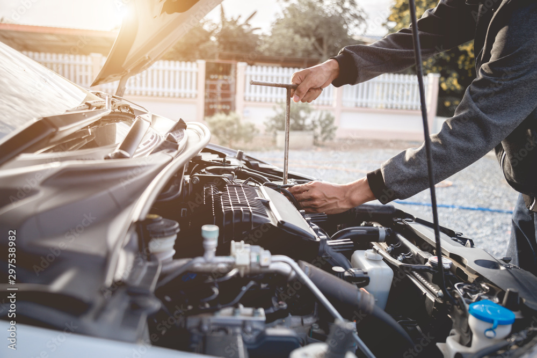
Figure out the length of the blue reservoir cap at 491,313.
Estimated 8.4 cm.
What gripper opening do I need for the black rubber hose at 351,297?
Roughly 5.1 cm.
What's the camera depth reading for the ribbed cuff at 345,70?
145.7 cm or so.
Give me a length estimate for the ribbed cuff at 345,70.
8.7 cm, roughly.
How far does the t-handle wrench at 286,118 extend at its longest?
I'd say 27.9 cm.
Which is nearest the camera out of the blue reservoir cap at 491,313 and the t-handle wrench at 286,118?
That's the blue reservoir cap.
